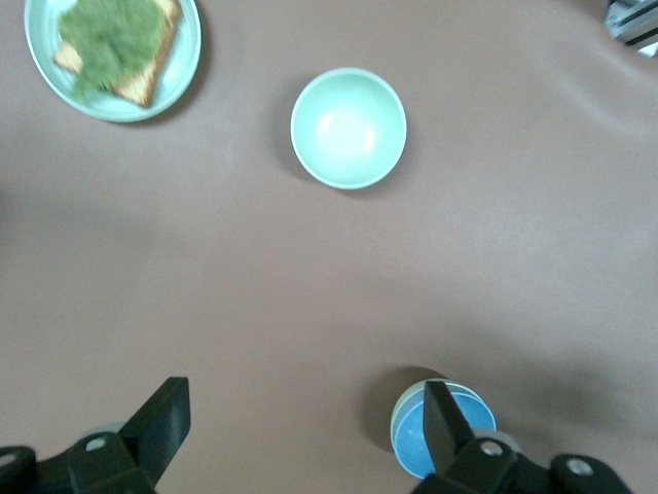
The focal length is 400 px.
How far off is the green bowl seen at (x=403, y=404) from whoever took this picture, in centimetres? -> 51.3cm.
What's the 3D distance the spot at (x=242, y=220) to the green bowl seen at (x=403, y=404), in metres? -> 0.318m.
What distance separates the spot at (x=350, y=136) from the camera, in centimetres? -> 50.8cm.
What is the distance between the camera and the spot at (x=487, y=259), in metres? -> 0.549m.
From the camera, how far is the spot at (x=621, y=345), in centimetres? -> 57.7cm.
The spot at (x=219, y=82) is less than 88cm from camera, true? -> Yes.
